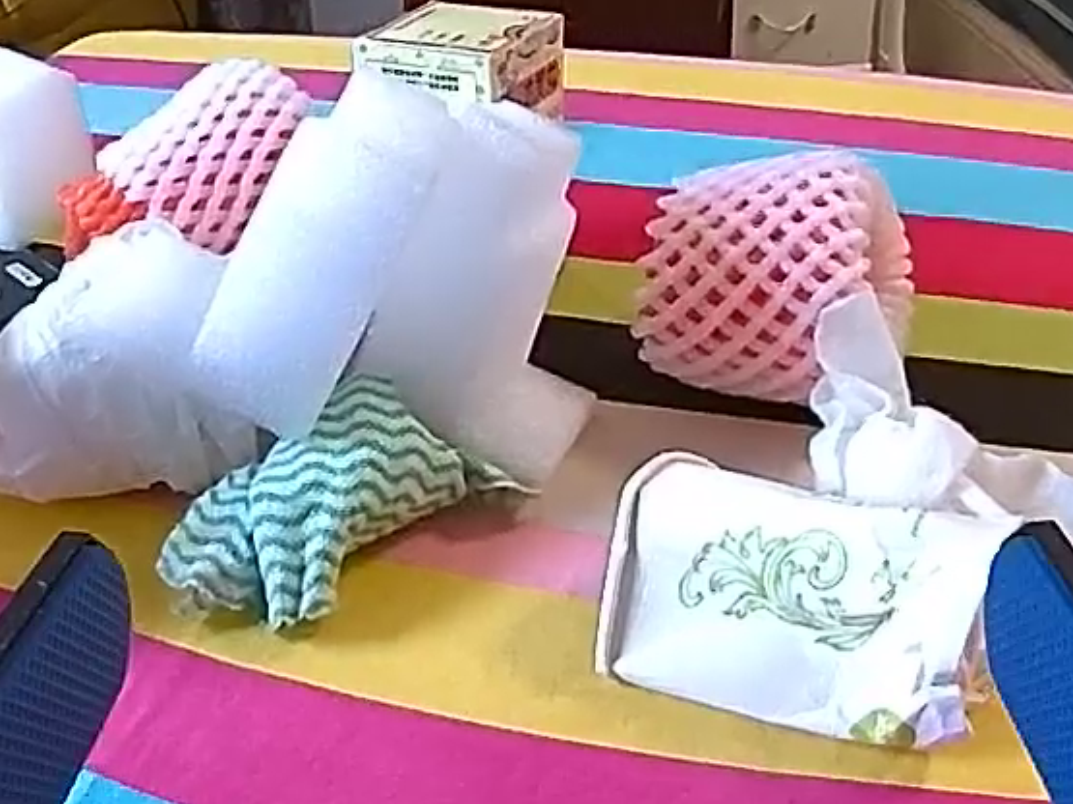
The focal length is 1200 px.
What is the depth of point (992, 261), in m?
0.433
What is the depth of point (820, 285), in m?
0.314
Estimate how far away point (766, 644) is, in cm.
25.1
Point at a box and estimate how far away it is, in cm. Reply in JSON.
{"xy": [472, 51], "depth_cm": 35.2}
